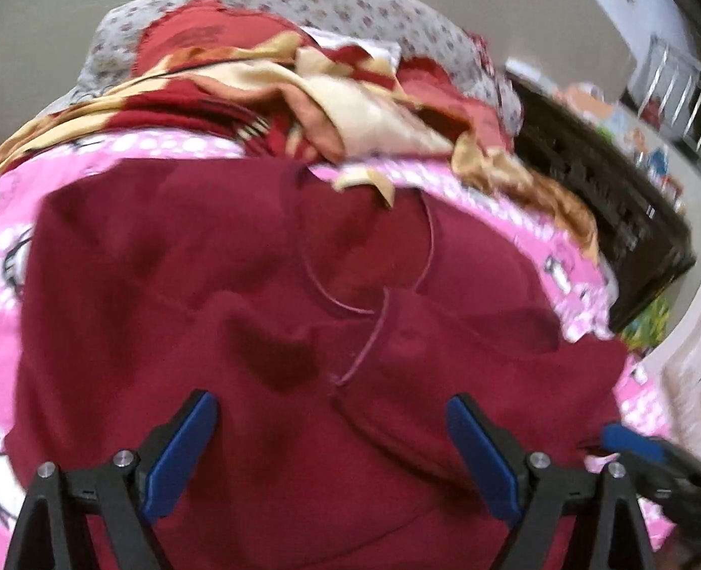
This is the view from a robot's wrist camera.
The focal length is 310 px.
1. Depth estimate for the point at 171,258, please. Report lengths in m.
The camera is 0.141m from the point at 171,258.
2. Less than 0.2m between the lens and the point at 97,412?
yes
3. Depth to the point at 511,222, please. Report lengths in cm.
Maybe 28.6cm.
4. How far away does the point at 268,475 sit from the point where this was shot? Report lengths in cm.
It's 11.0cm away.
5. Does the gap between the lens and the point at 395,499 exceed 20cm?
no
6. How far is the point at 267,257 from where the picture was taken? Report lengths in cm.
Close to 15.9cm.
